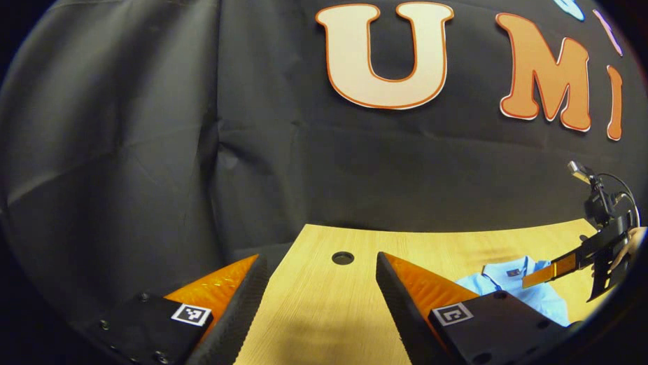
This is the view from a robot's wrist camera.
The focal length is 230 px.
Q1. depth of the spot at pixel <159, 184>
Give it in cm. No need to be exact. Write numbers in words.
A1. forty centimetres

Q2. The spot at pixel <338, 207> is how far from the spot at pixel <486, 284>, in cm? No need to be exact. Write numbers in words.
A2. forty-nine centimetres

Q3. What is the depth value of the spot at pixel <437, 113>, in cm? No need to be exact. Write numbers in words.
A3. forty-five centimetres

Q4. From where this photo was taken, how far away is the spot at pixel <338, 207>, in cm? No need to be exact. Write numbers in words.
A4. sixty-seven centimetres

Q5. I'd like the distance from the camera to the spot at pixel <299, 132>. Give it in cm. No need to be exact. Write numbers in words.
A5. sixty-one centimetres

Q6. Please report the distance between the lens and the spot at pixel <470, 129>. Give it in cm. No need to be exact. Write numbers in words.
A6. forty-four centimetres

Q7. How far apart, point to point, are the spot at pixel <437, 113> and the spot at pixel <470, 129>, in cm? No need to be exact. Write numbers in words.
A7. nine centimetres

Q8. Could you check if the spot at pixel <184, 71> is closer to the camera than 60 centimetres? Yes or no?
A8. yes

